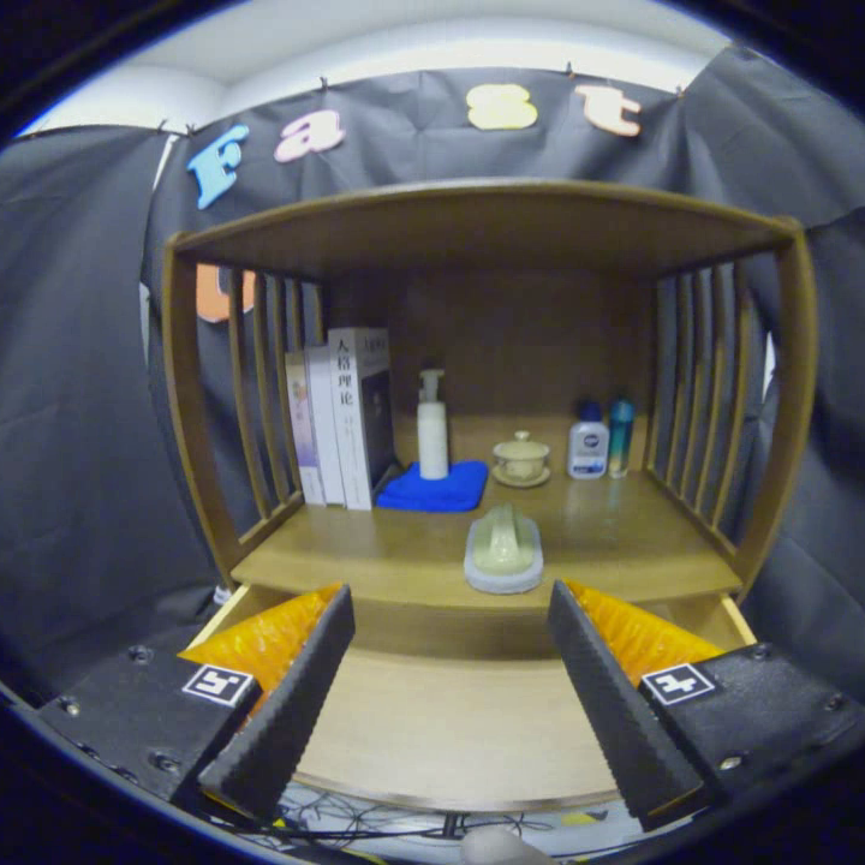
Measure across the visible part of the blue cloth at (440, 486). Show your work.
Real size ≈ 13.8 cm
Opposite edges: (387, 486), (484, 486)
Size in pixels = 484 - 387 = 97 px
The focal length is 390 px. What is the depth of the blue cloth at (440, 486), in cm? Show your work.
Depth = focal length · real size / size in pixels = 390 · 13.8 / 97 = 55.5 cm
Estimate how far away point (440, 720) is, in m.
0.263
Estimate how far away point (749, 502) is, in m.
0.755
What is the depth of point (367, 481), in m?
0.499
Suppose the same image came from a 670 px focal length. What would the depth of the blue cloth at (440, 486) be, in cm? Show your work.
Depth = focal length · real size / size in pixels = 670 · 13.8 / 97 = 95.3 cm
